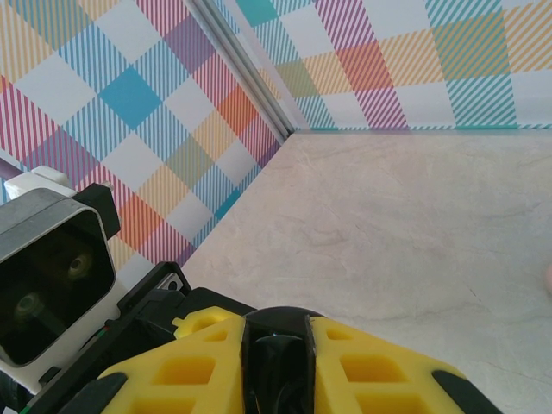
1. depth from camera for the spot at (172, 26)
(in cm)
Roughly 68.2 cm
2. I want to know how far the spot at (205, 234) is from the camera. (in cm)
Roughly 81.0 cm
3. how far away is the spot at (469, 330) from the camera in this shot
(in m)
Roughly 0.350 m
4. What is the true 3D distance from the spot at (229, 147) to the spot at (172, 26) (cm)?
Roughly 27.8 cm
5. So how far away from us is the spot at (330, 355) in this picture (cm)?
Roughly 6.8 cm
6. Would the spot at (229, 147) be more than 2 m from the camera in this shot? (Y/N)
N
